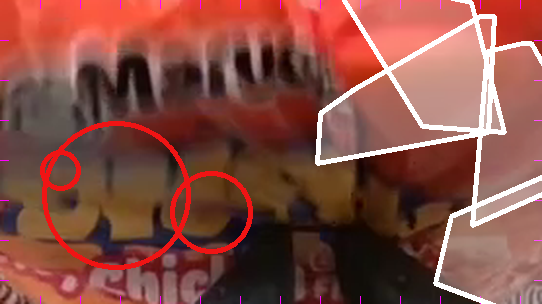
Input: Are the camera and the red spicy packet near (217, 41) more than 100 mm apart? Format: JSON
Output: {"value": false}
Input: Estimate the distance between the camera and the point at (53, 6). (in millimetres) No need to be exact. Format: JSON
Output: {"value_mm": 76}
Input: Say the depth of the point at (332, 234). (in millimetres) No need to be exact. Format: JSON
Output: {"value_mm": 105}
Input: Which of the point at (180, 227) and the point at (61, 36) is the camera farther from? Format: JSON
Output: {"value": "point at (180, 227)"}
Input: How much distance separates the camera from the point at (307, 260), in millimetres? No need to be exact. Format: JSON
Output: {"value_mm": 108}
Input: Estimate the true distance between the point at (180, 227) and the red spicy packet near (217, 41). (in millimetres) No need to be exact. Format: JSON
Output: {"value_mm": 35}
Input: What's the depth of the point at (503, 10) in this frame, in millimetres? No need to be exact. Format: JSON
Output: {"value_mm": 75}
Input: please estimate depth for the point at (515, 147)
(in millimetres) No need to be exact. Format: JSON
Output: {"value_mm": 91}
